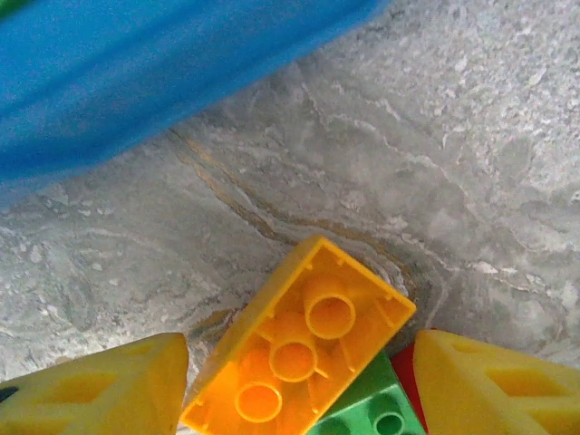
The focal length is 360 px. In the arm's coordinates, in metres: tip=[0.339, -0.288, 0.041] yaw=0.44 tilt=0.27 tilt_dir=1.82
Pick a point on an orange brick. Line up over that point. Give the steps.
Orange brick: pixel (299, 349)
Going straight down, the gripper lands at: (299, 348)
Gap right in the image ≈ 0.000 m
Gap up in the image ≈ -0.001 m
Image right, in the arm's axes = (cos(yaw), sin(yaw)) = (cos(0.44), sin(0.44)) = (0.905, 0.426)
Image up, in the arm's axes = (-sin(yaw), cos(yaw)) = (-0.426, 0.905)
Move = gap right × image right + gap up × image up = 0.000 × (0.905, 0.426) + (-0.001) × (-0.426, 0.905) = (0.000, -0.001) m
Goal = tip + move = (0.339, -0.288) + (0.000, -0.001) = (0.339, -0.289) m
Distance to move = √(0.000² + (-0.001)²) = 0.001 m
Already lined up (within 0.02 m)? 0.001 < 0.02, so yes
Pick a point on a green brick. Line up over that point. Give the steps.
Green brick: pixel (373, 412)
Going straight down, the gripper lands at: (299, 348)
Gap right in the image ≈ 0.021 m
Gap up in the image ≈ -0.021 m
Image right, in the arm's axes = (cos(yaw), sin(yaw)) = (cos(0.44), sin(0.44)) = (0.905, 0.426)
Image up, in the arm's axes = (-sin(yaw), cos(yaw)) = (-0.426, 0.905)
Move = gap right × image right + gap up × image up = 0.021 × (0.905, 0.426) + (-0.021) × (-0.426, 0.905) = (0.028, -0.010) m
Goal = tip + move = (0.339, -0.288) + (0.028, -0.010) = (0.367, -0.298) m
Distance to move = √(0.028² + (-0.010)²) = 0.030 m
Already lined up (within 0.02 m)? 0.030 ≥ 0.02, so no
